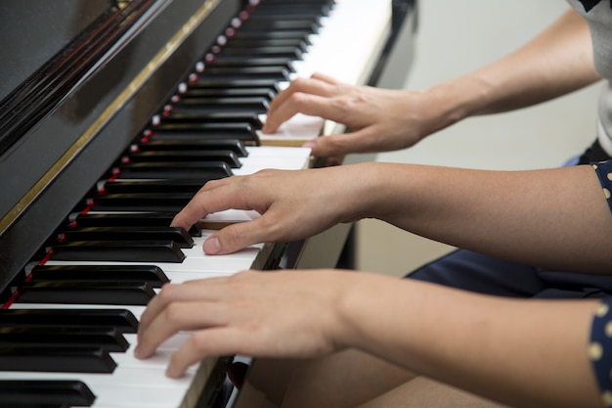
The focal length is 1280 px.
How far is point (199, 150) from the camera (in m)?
1.026
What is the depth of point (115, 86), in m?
0.992
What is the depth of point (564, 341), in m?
0.683
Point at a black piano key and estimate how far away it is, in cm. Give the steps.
Location: (85, 293)
Edge pixels: (18, 293), (154, 293)
Size in the image = 154 − 18 = 136 px
Physical size ≈ 9.0 cm
Distance from the camera = focal length × physical size ÷ size in the image = 1280 × 9.0 ÷ 136 = 84.7 cm
